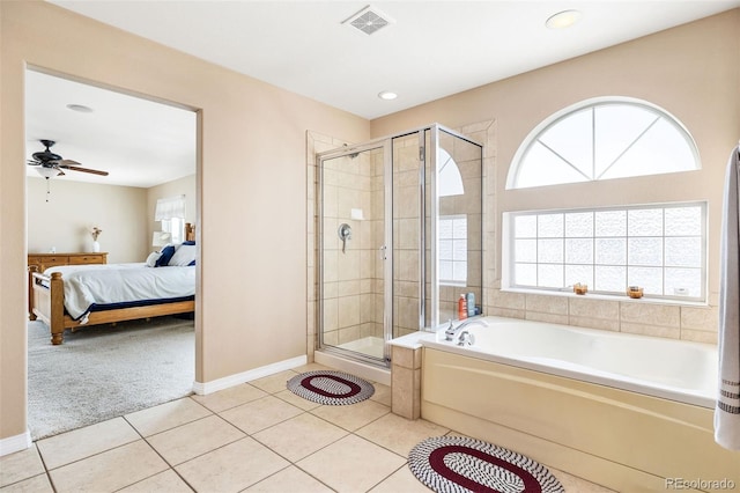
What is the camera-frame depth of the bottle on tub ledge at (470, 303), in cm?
313.1
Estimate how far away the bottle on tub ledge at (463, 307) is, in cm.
304.7
